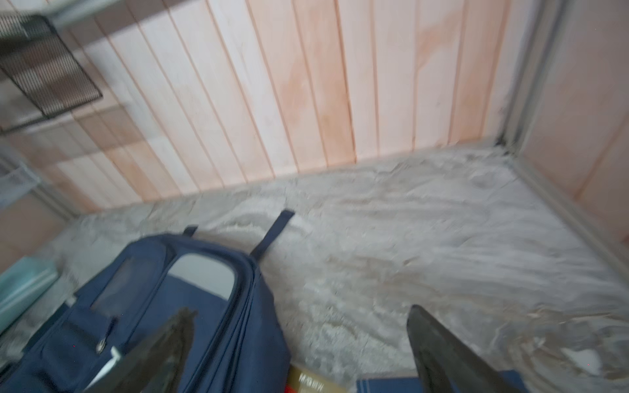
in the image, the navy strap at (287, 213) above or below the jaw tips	above
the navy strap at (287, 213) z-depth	0.413 meters
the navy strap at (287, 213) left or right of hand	left
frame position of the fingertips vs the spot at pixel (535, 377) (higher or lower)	higher
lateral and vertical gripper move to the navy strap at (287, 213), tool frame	0.020 meters left; 0.132 meters down
